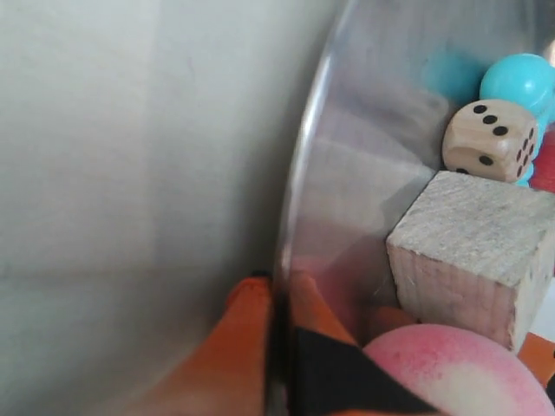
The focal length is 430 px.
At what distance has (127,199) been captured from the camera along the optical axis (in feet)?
0.342

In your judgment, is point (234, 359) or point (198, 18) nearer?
point (234, 359)

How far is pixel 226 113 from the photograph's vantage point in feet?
0.420

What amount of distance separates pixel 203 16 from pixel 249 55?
0.064 feet

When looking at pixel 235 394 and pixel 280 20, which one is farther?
pixel 280 20

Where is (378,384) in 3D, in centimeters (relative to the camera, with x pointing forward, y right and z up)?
(6.8, 1.6, -3.1)

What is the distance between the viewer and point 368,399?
6.3 cm

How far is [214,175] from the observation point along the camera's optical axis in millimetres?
124

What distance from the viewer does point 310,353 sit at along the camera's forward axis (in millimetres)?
77

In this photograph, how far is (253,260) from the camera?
13.6cm

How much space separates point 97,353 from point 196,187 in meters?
0.047

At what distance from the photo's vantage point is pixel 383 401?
6.2cm

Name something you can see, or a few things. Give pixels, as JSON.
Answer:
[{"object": "pink ball", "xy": [451, 373]}, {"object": "plain wooden block", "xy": [467, 251]}]

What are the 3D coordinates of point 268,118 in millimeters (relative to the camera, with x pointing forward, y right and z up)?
(141, -2, 23)

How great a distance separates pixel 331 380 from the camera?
68mm

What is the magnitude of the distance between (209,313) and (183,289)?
12 millimetres

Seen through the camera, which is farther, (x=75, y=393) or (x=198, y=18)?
(x=198, y=18)

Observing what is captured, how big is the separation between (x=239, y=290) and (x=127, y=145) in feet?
0.148
